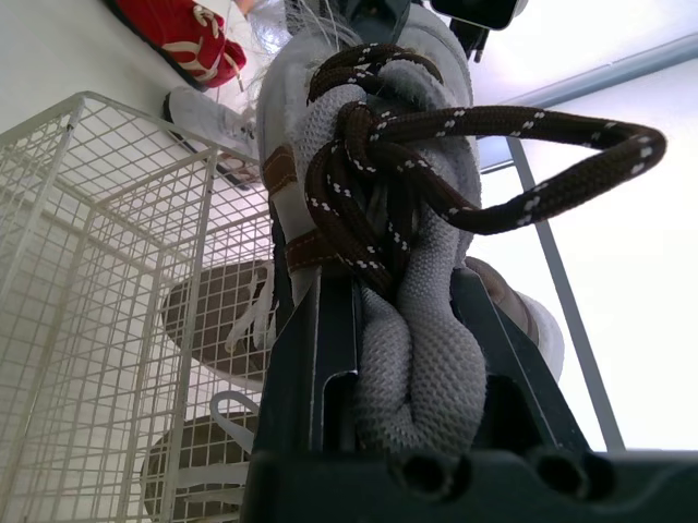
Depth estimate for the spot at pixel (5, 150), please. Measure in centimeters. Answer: Close to 24.2 centimeters.
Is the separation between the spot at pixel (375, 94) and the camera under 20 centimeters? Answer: Yes.
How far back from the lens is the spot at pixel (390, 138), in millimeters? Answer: Approximately 70 millimeters.
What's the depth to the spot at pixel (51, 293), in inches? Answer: I'd say 11.4 inches.
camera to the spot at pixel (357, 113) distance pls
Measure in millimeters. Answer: About 73 millimeters.
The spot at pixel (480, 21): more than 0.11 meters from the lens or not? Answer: Yes.
